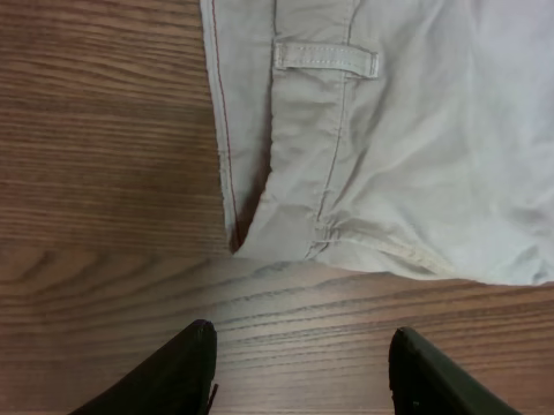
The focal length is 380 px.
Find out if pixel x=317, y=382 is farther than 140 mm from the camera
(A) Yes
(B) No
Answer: (A)
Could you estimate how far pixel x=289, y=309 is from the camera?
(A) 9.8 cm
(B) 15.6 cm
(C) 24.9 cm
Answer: (C)
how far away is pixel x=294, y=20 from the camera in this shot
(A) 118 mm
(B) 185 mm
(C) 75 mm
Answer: (B)
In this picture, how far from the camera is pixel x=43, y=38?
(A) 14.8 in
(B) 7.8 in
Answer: (B)
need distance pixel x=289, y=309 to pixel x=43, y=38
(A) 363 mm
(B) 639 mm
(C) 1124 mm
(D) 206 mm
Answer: (D)
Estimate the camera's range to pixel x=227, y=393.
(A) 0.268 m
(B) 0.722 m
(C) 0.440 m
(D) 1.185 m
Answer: (A)
